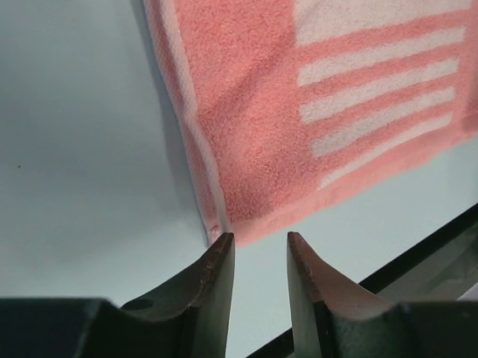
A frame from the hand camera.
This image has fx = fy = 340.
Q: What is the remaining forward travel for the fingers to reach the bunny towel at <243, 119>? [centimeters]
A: I'd say 4.1 centimeters.
